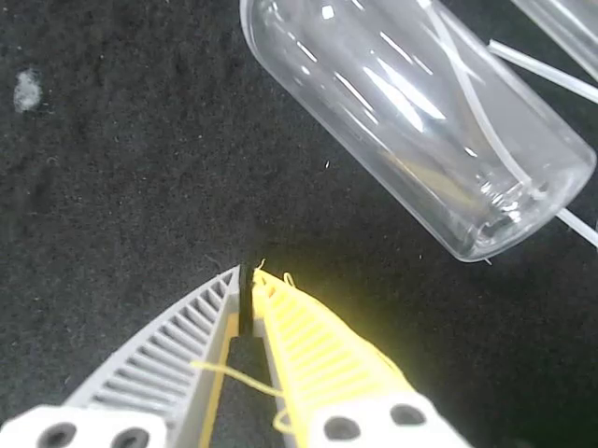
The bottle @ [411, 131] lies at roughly 0.129 metres from the camera.
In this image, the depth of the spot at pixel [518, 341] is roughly 0.130 metres.
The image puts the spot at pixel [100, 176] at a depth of 0.140 metres.
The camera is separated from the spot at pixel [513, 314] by 0.131 metres.
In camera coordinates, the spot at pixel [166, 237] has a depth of 0.137 metres.
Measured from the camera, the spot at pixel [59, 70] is 0.144 metres away.
